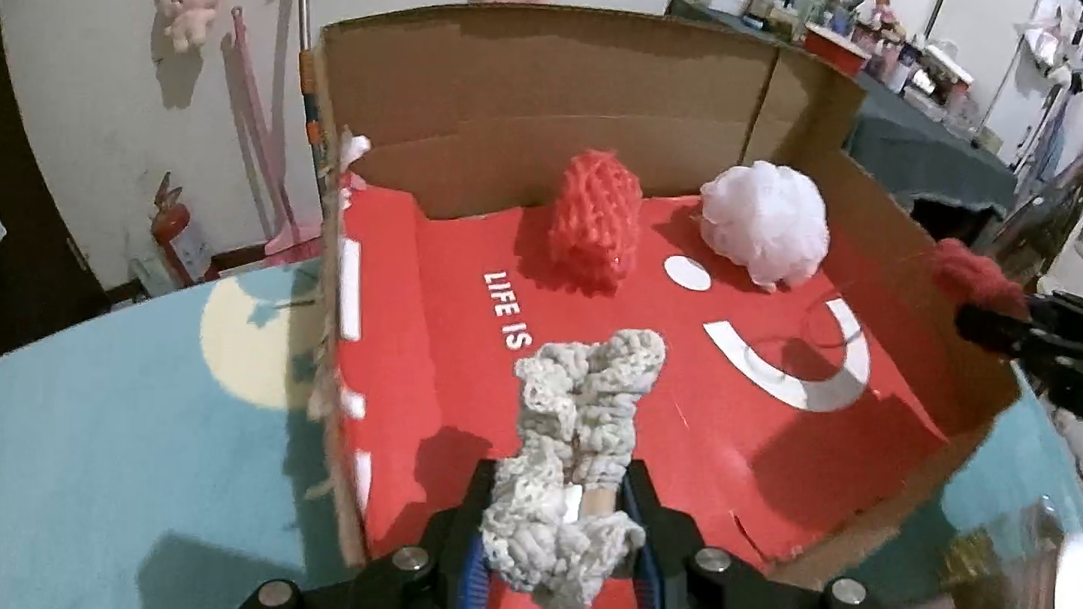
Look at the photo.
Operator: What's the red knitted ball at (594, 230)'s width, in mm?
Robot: 46 mm
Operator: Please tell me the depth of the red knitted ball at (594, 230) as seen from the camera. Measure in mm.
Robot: 227 mm
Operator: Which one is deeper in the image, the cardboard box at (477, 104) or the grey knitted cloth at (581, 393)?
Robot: The cardboard box
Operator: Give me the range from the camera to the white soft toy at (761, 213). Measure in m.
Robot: 0.251 m
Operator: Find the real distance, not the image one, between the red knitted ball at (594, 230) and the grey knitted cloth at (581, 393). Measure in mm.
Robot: 131 mm
